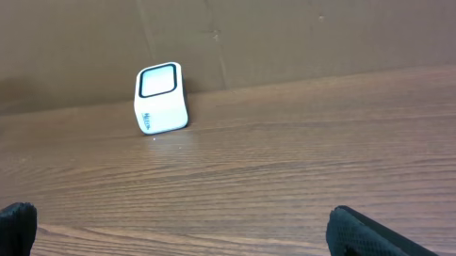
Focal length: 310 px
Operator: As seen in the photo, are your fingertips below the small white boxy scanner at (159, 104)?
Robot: yes
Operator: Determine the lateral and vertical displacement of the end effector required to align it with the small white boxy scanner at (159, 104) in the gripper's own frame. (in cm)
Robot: left 4.3 and down 14.3
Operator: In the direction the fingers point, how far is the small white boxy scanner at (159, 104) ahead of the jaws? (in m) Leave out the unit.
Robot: 0.413
